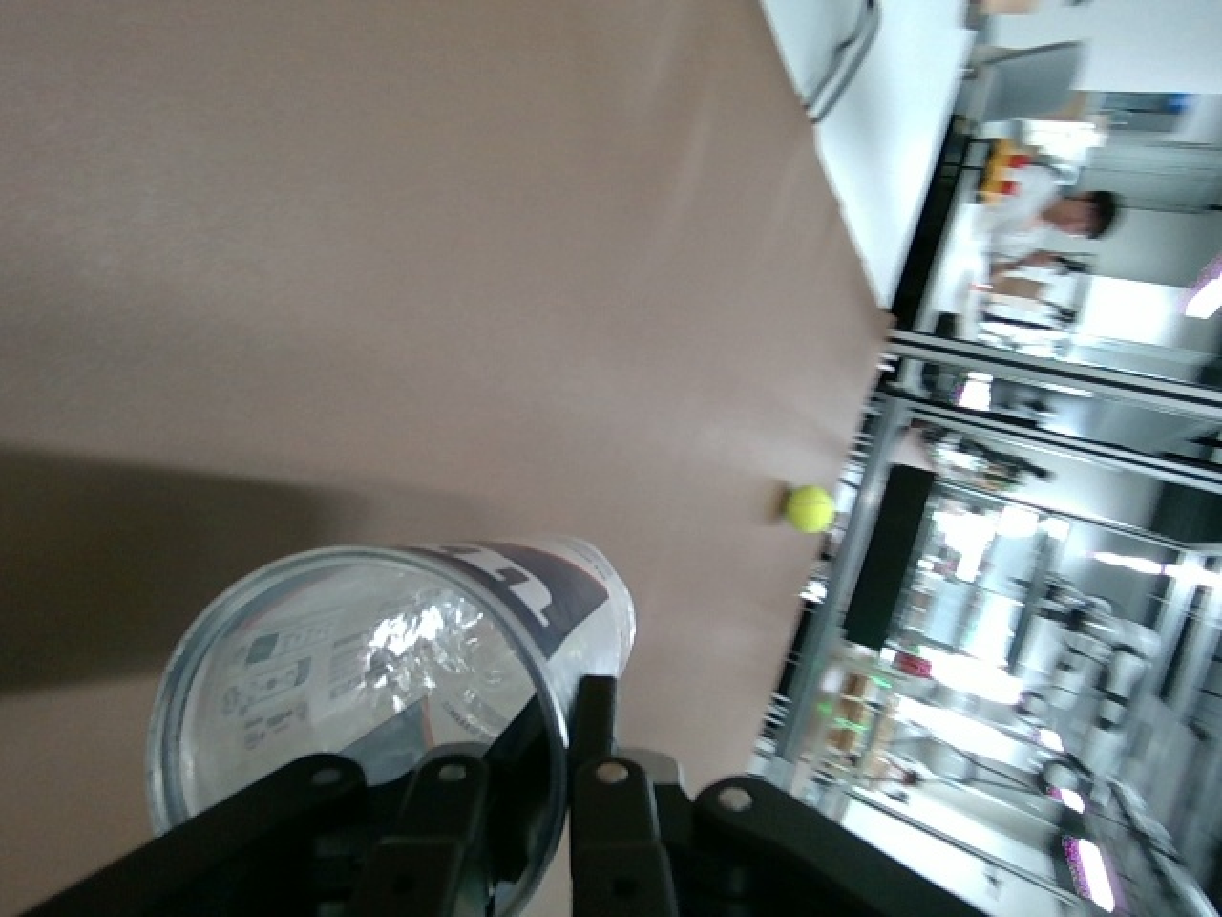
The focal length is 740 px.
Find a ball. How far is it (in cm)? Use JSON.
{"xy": [808, 507], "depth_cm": 104.0}
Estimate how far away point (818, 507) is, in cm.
103.9
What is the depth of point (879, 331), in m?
1.341
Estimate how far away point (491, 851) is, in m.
0.094
